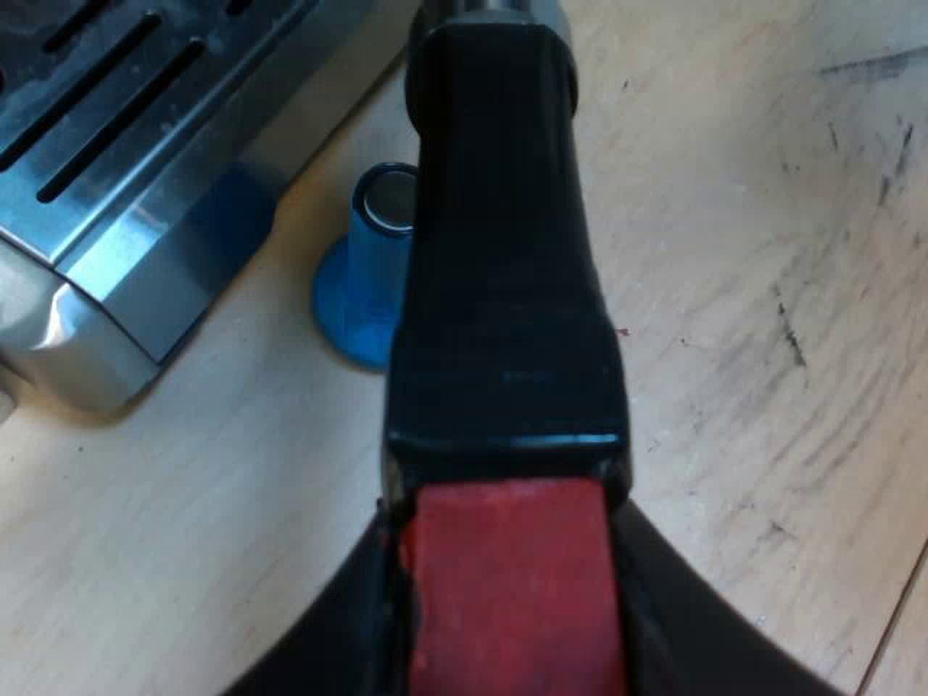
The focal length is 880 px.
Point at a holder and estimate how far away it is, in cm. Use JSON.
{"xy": [493, 174], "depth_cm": 11.4}
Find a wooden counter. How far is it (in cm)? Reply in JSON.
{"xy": [754, 290], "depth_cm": 32.0}
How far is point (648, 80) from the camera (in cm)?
34.7
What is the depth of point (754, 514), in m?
0.291
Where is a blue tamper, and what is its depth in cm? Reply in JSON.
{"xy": [363, 283], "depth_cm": 26.1}
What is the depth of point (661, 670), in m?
0.078
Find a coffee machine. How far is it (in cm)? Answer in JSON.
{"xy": [145, 160], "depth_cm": 24.4}
